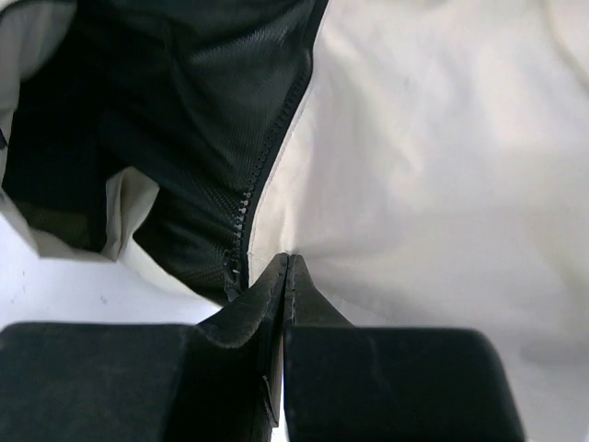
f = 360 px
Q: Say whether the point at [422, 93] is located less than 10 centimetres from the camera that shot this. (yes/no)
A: no
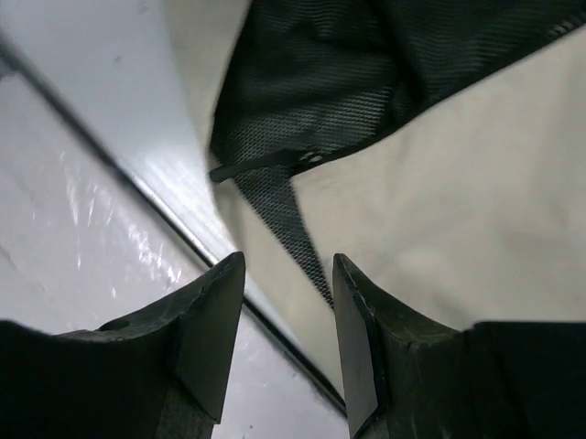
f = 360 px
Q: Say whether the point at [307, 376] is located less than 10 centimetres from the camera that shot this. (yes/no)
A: no
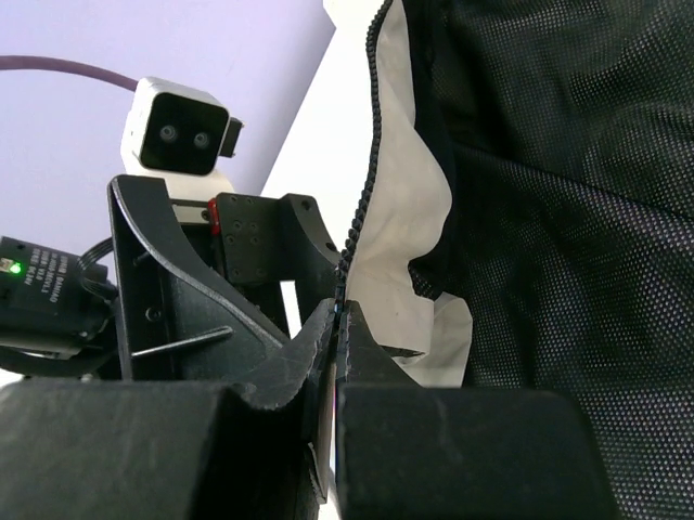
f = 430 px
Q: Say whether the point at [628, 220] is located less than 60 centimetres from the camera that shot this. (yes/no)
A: yes
